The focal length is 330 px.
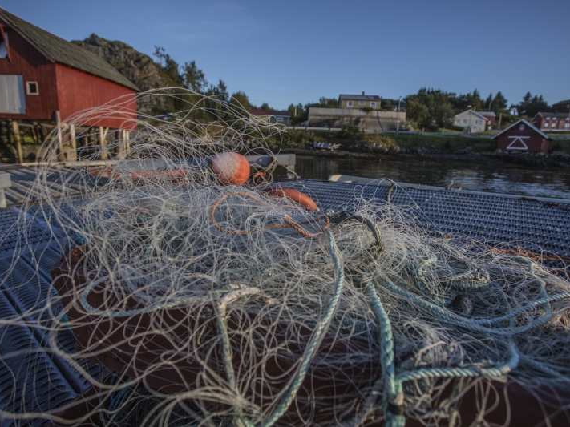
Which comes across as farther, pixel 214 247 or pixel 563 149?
pixel 563 149

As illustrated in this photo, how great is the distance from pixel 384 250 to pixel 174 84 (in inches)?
1918

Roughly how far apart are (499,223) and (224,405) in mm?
3167

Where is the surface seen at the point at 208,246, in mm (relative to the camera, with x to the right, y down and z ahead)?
(-360, 155, 1548)

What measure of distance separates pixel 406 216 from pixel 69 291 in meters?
2.80

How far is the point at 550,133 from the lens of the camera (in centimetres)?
4849

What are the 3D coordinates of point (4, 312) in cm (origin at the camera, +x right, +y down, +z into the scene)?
(-167, 59, 197)

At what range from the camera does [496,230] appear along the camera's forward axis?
2.97 meters

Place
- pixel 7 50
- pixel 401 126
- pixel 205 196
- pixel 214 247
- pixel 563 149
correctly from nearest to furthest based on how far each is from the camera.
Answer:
pixel 214 247
pixel 205 196
pixel 7 50
pixel 563 149
pixel 401 126

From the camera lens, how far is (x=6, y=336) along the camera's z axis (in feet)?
5.95

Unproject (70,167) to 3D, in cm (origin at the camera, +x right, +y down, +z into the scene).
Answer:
(-142, -30, 218)

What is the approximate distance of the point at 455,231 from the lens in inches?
117

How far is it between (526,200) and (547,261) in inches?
80.6

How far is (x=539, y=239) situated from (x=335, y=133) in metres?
44.9

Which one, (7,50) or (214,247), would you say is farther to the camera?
(7,50)

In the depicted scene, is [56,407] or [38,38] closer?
[56,407]

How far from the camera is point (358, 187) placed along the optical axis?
488cm

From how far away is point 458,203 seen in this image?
13.0ft

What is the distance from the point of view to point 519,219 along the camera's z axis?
3.23 m

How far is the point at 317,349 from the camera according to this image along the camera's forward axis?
39.9 inches

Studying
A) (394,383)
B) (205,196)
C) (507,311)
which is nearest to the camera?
(394,383)

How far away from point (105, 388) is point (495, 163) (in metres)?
37.0

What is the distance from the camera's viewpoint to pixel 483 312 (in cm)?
138
